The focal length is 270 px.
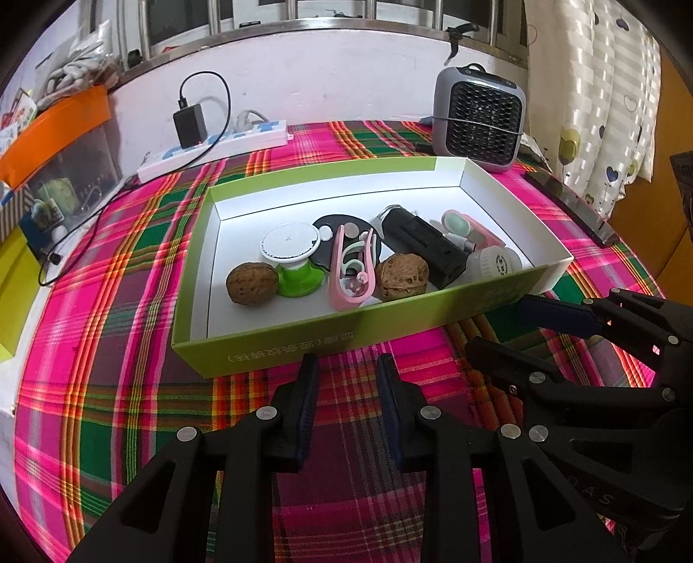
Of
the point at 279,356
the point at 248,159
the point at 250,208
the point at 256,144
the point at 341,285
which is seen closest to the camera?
the point at 279,356

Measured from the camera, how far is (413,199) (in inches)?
8.85

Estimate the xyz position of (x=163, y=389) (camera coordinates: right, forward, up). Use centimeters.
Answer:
(-10.2, 11.6, -5.3)

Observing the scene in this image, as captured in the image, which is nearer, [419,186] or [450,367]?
[450,367]

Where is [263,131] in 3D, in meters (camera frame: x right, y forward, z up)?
(-0.121, 0.322, 0.238)

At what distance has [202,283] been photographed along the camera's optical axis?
14.7 cm

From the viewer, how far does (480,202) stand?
0.720 feet

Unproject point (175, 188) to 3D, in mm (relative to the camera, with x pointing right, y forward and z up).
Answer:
(-225, 277, 139)

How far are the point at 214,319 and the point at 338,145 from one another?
0.980 ft

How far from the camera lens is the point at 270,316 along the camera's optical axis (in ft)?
0.482

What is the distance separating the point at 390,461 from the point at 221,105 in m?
0.547

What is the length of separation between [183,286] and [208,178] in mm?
237

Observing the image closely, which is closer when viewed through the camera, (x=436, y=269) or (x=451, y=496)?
(x=451, y=496)

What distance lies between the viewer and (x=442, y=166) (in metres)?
0.222

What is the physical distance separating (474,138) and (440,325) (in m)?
0.255

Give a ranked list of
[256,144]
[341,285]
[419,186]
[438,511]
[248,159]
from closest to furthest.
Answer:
[438,511], [341,285], [419,186], [248,159], [256,144]

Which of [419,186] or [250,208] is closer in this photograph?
[250,208]

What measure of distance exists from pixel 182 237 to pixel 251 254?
0.263 feet

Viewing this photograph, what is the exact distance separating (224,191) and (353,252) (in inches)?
4.91

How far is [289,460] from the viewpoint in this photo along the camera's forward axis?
0.065 metres

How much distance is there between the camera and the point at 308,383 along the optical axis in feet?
0.316

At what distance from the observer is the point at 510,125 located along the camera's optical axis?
0.229 metres

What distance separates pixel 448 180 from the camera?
236mm
